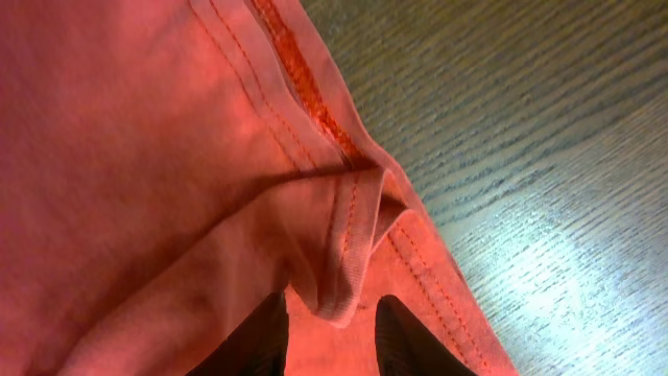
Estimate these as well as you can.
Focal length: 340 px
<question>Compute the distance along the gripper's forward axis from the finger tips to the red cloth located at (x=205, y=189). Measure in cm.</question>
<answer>3.9 centimeters</answer>
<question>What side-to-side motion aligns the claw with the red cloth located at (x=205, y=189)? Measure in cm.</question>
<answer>4.6 centimeters to the left</answer>
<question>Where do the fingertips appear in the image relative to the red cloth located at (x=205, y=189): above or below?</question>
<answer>below</answer>
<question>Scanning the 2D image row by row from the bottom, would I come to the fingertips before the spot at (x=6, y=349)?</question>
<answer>no</answer>
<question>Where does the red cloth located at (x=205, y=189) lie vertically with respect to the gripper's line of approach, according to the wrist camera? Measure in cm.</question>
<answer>1.9 centimeters up</answer>
